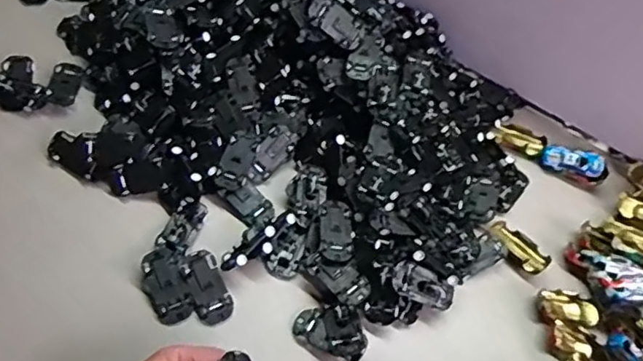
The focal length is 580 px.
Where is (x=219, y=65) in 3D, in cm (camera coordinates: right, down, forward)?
(-10.3, -11.6, 57.9)

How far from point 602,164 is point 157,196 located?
18.55 inches

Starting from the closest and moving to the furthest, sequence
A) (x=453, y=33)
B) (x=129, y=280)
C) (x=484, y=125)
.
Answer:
(x=129, y=280) → (x=484, y=125) → (x=453, y=33)

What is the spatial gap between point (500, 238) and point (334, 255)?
180 millimetres

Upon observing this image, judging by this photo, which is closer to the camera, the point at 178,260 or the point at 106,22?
the point at 178,260

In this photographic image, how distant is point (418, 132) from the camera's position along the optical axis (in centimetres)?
59.7

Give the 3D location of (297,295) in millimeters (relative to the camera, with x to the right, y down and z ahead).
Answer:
(-22, 105, 531)

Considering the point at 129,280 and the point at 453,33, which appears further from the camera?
the point at 453,33

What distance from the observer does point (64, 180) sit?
560 millimetres

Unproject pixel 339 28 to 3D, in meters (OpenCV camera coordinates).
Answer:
(0.018, -0.155, 0.592)

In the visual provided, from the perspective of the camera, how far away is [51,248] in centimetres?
53.5

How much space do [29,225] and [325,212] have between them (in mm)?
280

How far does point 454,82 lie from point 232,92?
26.2cm

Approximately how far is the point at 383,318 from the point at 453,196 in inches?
5.99

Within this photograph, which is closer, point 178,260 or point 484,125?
point 178,260

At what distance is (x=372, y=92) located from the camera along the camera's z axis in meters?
0.599

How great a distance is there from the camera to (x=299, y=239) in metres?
0.553

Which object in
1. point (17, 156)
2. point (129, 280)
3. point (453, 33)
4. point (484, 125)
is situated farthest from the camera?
point (453, 33)

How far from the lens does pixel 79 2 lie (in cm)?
67.4

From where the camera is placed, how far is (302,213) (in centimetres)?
56.0

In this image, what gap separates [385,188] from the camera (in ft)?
1.843

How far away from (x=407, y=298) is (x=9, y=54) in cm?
47.5

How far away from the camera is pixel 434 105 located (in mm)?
652
